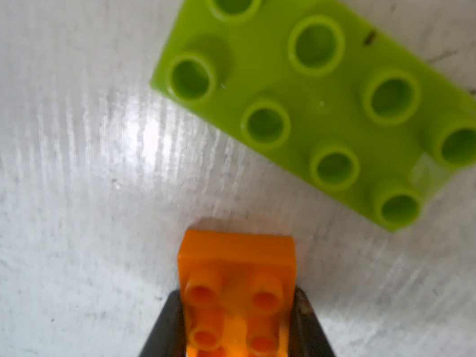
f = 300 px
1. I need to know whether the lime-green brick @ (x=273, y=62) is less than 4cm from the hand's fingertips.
No.
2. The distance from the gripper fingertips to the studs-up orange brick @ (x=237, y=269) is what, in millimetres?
24mm.
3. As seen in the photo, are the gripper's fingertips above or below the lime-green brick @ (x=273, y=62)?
Below.
